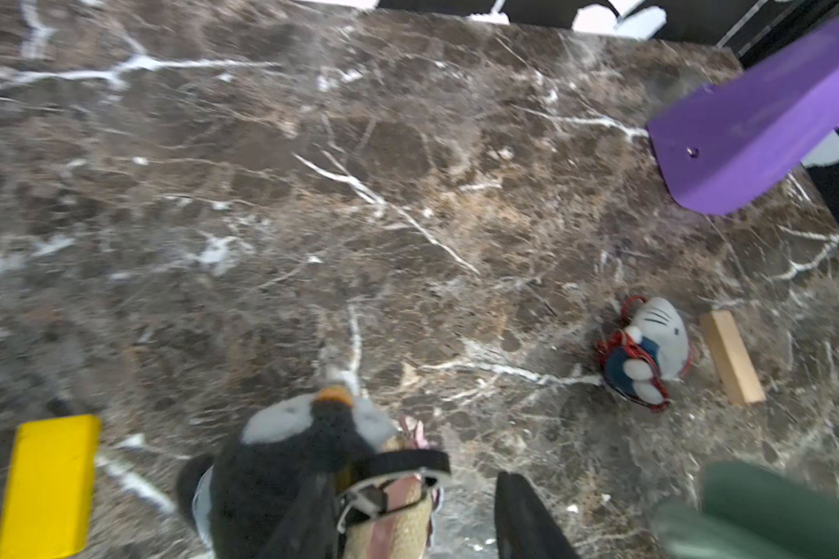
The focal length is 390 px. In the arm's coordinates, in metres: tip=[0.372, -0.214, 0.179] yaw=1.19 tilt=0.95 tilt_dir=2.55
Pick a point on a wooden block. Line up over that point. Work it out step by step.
Wooden block: pixel (718, 325)
Where the gripper would land: (417, 490)
Error right in the picture ≈ 0.325 m
Error up in the picture ≈ 0.113 m
Picture right, in the arm's axes = (cos(yaw), sin(yaw)) = (cos(1.19), sin(1.19)) = (0.372, 0.928)
Picture up, in the arm's axes = (-sin(yaw), cos(yaw)) = (-0.928, 0.372)
Move = error right × picture right + error up × picture up = 0.325 × (0.372, 0.928) + 0.113 × (-0.928, 0.372) = (0.016, 0.344) m
Target = tip + move = (0.372, -0.214) + (0.016, 0.344) = (0.388, 0.130) m
Length of the move = √(0.016² + 0.344²) = 0.344 m
Lined up already (within 0.02 m)? 0.344 ≥ 0.02, so no
